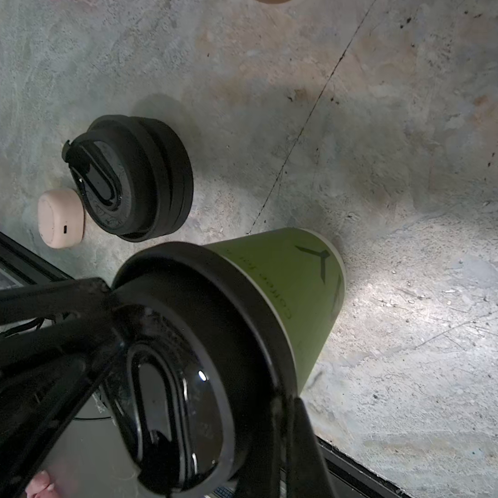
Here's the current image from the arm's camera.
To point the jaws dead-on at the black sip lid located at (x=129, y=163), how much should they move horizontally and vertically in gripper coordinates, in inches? Left by 3.9 inches / up by 1.5 inches.
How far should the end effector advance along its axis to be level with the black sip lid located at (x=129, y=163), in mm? ~142 millimetres.
